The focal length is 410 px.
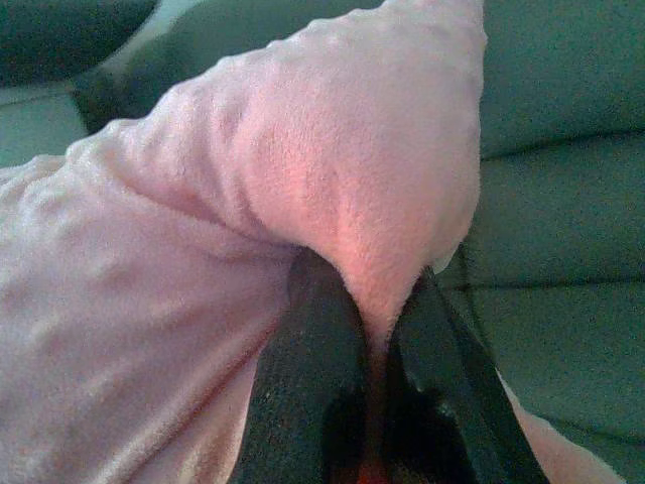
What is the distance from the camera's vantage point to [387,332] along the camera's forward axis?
0.068 meters

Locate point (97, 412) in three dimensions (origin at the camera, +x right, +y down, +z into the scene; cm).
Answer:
(-4.4, 3.4, 7.8)

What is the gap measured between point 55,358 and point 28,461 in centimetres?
1.8

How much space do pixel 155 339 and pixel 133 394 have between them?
0.040 feet

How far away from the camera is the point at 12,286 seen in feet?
0.304

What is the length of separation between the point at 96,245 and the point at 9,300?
0.82 inches

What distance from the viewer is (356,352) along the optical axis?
0.206 ft

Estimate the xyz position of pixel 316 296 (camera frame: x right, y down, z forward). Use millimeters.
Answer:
(-1, 10, 68)

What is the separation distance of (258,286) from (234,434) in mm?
33

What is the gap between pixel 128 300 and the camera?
0.092 m

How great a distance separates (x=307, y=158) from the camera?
78mm

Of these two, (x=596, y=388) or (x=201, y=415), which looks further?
(x=596, y=388)

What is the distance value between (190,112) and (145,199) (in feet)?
0.083

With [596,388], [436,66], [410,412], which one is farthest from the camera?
[596,388]

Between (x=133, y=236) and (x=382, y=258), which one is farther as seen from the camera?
(x=133, y=236)

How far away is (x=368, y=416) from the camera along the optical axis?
69mm

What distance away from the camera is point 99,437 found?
76 mm

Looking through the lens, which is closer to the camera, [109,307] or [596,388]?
[109,307]

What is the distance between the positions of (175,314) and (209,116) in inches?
1.92

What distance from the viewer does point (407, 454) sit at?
0.065 meters

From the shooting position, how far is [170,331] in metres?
0.091

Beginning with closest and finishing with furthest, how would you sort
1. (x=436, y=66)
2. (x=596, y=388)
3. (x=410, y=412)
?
1. (x=410, y=412)
2. (x=436, y=66)
3. (x=596, y=388)

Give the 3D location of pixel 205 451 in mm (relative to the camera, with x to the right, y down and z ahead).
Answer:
(-22, 40, 76)
